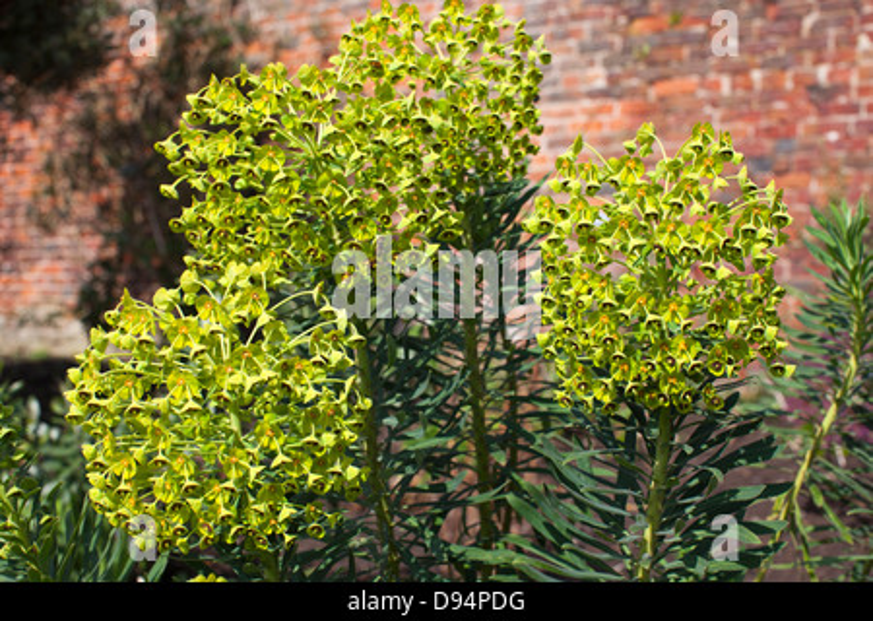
[request] Give me the range from the camera to the thick green stem near [478, 400]. A rough figure will do.
[reply] 92 centimeters
